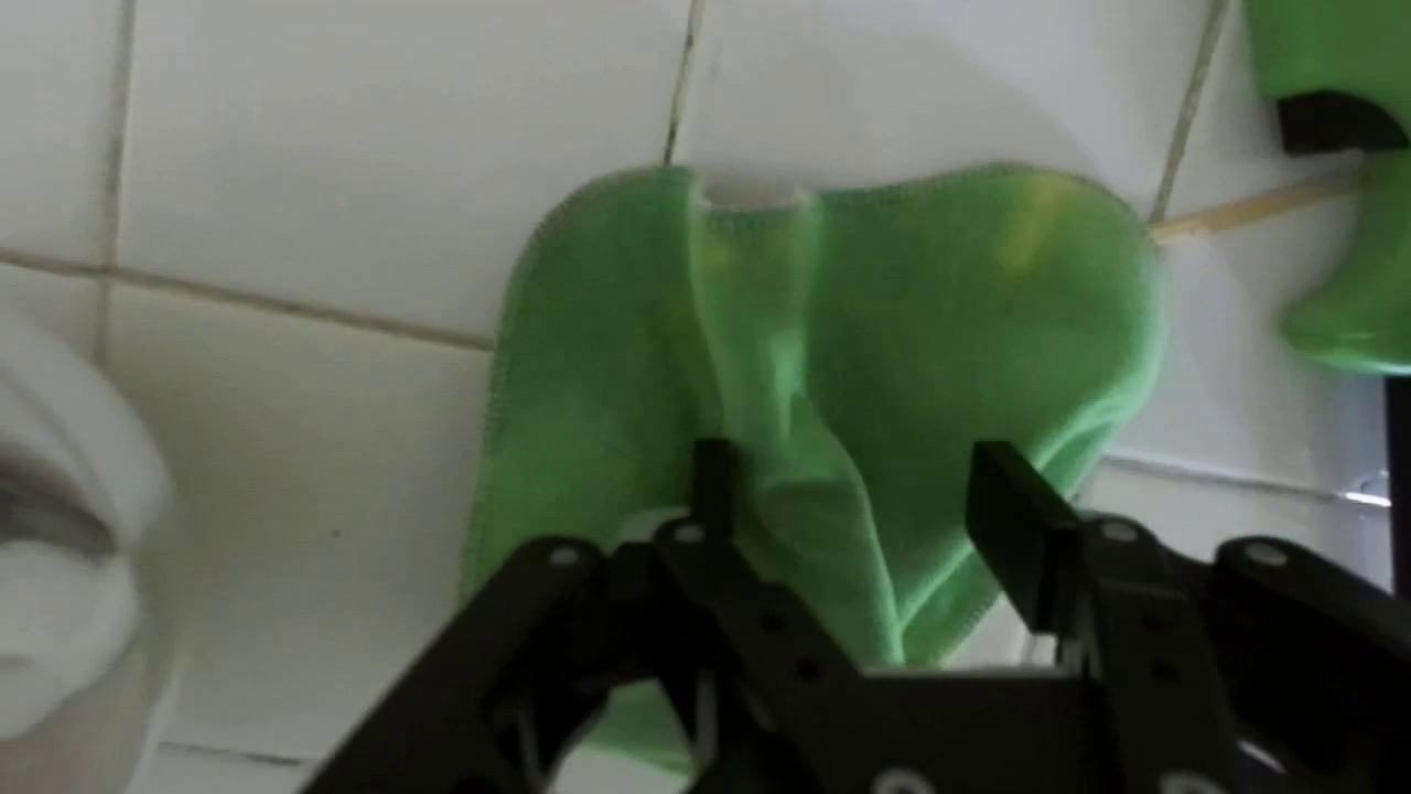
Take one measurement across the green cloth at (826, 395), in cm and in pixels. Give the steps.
True span ≈ 13.5 cm
Endpoints: (499, 341), (1103, 442)
Span in pixels = √((1103 − 499)² + (442 − 341)²) = 612 px
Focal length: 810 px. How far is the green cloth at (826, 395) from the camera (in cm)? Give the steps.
Distance = focal length × true span ÷ span in pixels = 810 × 13.5 ÷ 612 = 17.9 cm
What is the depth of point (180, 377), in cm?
17.6
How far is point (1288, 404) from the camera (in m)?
0.20
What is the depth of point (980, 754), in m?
0.08
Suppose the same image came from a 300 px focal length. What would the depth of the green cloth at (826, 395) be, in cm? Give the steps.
Distance = focal length × true span ÷ span in pixels = 300 × 13.5 ÷ 612 = 6.6 cm
